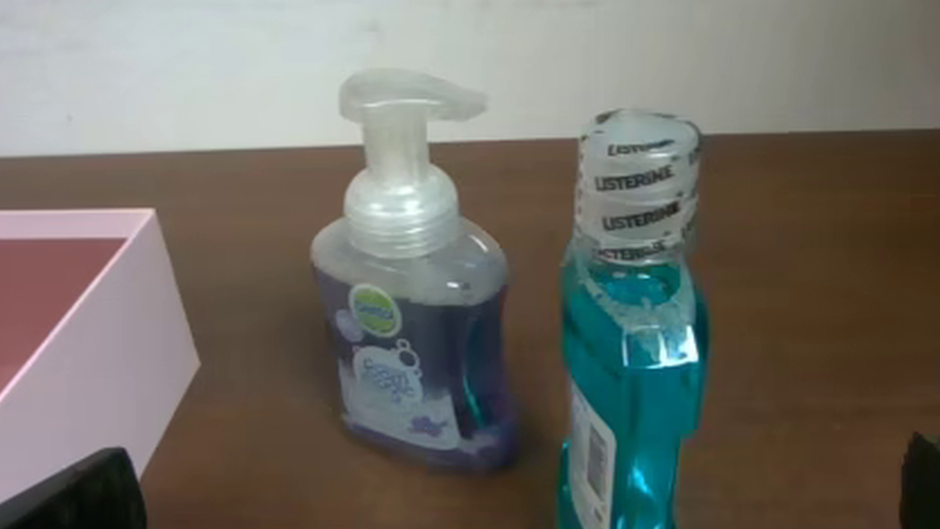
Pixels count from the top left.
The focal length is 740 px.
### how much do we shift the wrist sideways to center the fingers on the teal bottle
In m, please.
My estimate is 0.037 m to the right.

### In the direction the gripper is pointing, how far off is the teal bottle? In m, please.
0.088 m along the approach axis.

